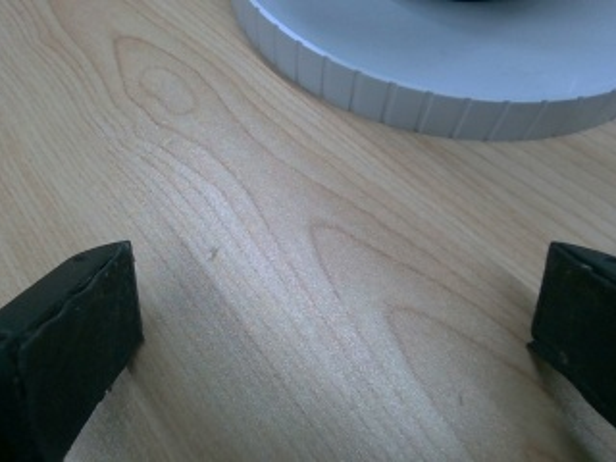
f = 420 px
(1) I need to know which is nearer the camera, the spot at pixel [97, 341] or the spot at pixel [372, 380].
Solution: the spot at pixel [97, 341]
(2) Which is the more distant of the spot at pixel [128, 401] and the spot at pixel [387, 208]?
Solution: the spot at pixel [387, 208]
(3) hey which is further back, the spot at pixel [355, 253] or the spot at pixel [305, 89]
Solution: the spot at pixel [305, 89]
